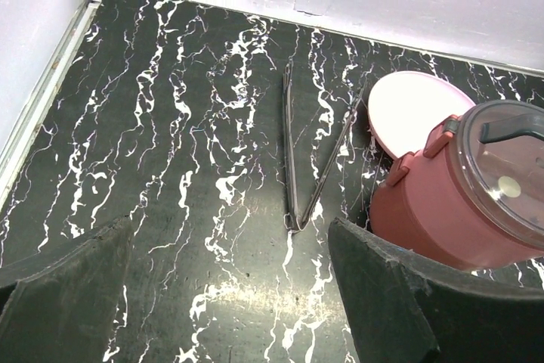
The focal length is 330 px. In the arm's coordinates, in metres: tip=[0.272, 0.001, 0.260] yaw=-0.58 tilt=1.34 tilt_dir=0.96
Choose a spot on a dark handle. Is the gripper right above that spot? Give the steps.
Dark handle: at (533, 125)
Going straight down, the gripper lands at: (201, 296)
Offset right in the image ~ 0.247 m
Offset up in the image ~ 0.107 m
Image right, in the arm's axes = (cos(yaw), sin(yaw)) = (cos(-0.58), sin(-0.58)) = (0.836, -0.548)
Image up, in the arm's axes = (-sin(yaw), cos(yaw)) = (0.548, 0.836)
Move = offset right * image right + offset up * image up = 0.247 * (0.836, -0.548) + 0.107 * (0.548, 0.836) = (0.265, -0.046) m
Target = tip + move = (0.272, 0.001) + (0.265, -0.046) = (0.537, -0.045) m
Length of the move = sqrt(0.265**2 + (-0.046)**2) = 0.269 m
Lined up (within 0.02 m)? 0.269 >= 0.02, so no
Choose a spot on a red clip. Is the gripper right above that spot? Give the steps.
Red clip: at (400, 169)
Going straight down, the gripper lands at: (201, 296)
Offset right in the image ~ 0.205 m
Offset up in the image ~ 0.123 m
Image right, in the arm's axes = (cos(yaw), sin(yaw)) = (cos(-0.58), sin(-0.58)) = (0.836, -0.548)
Image up, in the arm's axes = (-sin(yaw), cos(yaw)) = (0.548, 0.836)
Move = offset right * image right + offset up * image up = 0.205 * (0.836, -0.548) + 0.123 * (0.548, 0.836) = (0.239, -0.010) m
Target = tip + move = (0.272, 0.001) + (0.239, -0.010) = (0.511, -0.009) m
Length of the move = sqrt(0.239**2 + (-0.010)**2) = 0.239 m
Lined up (within 0.02 m)? 0.239 >= 0.02, so no
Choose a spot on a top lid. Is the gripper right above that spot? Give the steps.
Top lid: at (508, 132)
Going straight down, the gripper lands at: (201, 296)
Offset right in the image ~ 0.233 m
Offset up in the image ~ 0.105 m
Image right, in the arm's axes = (cos(yaw), sin(yaw)) = (cos(-0.58), sin(-0.58)) = (0.836, -0.548)
Image up, in the arm's axes = (-sin(yaw), cos(yaw)) = (0.548, 0.836)
Move = offset right * image right + offset up * image up = 0.233 * (0.836, -0.548) + 0.105 * (0.548, 0.836) = (0.252, -0.040) m
Target = tip + move = (0.272, 0.001) + (0.252, -0.040) = (0.524, -0.039) m
Length of the move = sqrt(0.252**2 + (-0.040)**2) = 0.255 m
Lined up (within 0.02 m)? 0.255 >= 0.02, so no
